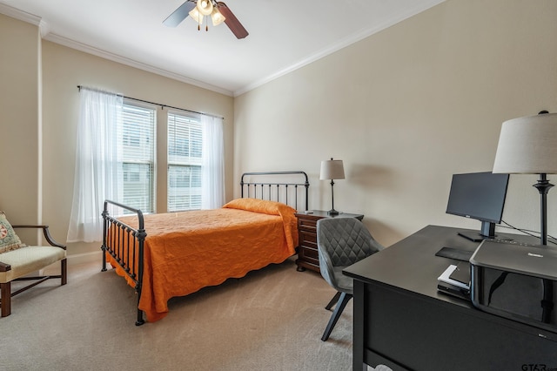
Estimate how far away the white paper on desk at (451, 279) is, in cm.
90.0
